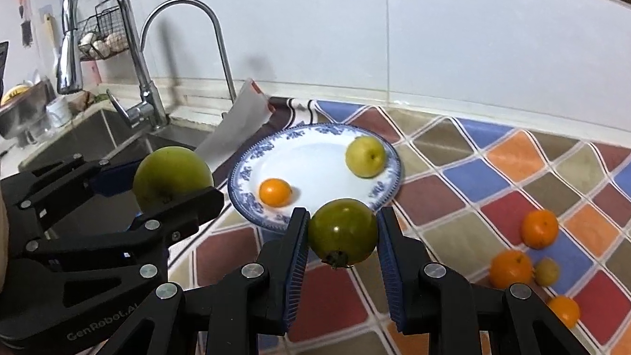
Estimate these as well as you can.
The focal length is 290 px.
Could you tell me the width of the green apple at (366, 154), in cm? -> 4.9
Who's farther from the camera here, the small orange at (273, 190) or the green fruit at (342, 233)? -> small orange
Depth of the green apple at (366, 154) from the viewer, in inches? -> 13.4
